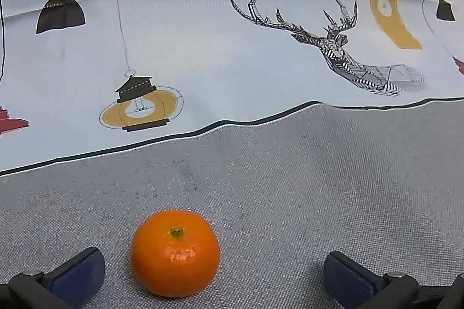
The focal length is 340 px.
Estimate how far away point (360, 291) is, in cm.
9.8
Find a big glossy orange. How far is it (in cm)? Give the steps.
Pixel: (174, 245)
Endpoints: (131, 253), (219, 253)
Apparent size = 219 − 131 = 88 px
True size ≈ 3.6 cm
Distance from the camera = focal length × true size / apparent size = 340 × 3.6 / 88 = 13.9 cm
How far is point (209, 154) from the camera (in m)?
0.212
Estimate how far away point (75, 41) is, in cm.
31.5
